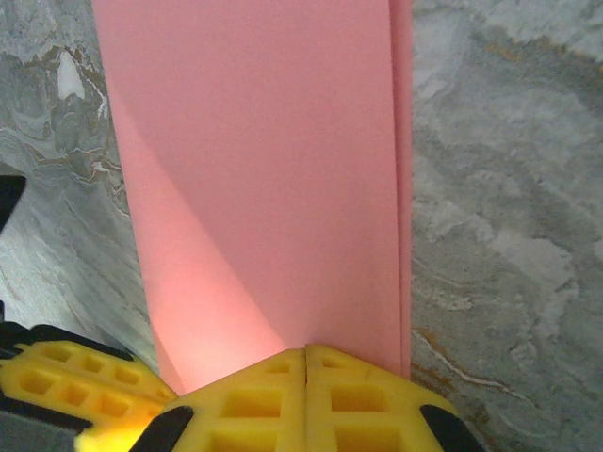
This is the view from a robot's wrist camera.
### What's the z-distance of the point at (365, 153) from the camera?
76mm.

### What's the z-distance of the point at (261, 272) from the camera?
100mm.

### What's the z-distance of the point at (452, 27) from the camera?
62mm.

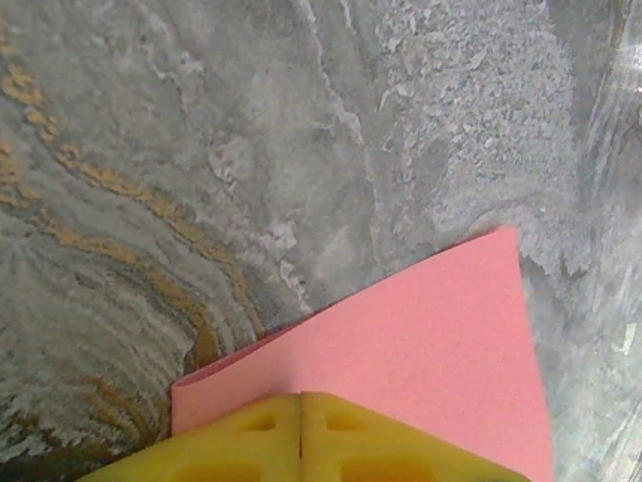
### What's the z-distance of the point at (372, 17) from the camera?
84mm.

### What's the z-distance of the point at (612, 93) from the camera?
187mm.

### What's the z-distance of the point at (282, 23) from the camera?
71mm.

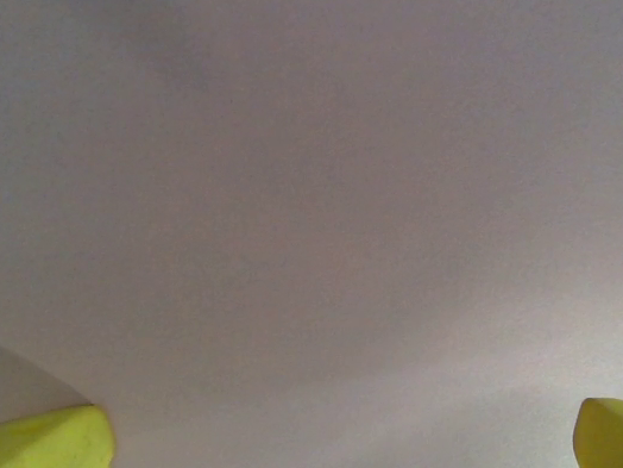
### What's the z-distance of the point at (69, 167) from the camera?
79mm.

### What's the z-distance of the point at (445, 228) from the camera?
95mm.

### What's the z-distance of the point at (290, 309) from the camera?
94mm.

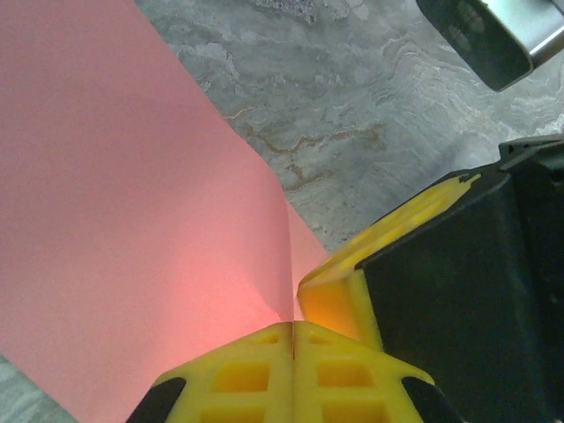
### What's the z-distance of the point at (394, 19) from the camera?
194mm.

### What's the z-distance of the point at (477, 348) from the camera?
76mm.

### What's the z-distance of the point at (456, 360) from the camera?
79mm.

